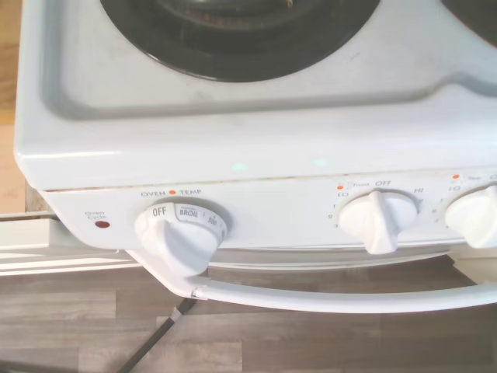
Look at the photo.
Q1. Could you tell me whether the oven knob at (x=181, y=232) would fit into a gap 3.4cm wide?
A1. no

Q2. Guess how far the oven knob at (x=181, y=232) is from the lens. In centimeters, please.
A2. 29.7cm

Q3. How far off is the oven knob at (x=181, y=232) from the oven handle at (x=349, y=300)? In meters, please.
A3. 0.170m

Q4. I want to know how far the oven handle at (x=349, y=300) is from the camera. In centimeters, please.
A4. 39.1cm

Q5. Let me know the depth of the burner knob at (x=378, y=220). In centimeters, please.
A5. 28.6cm

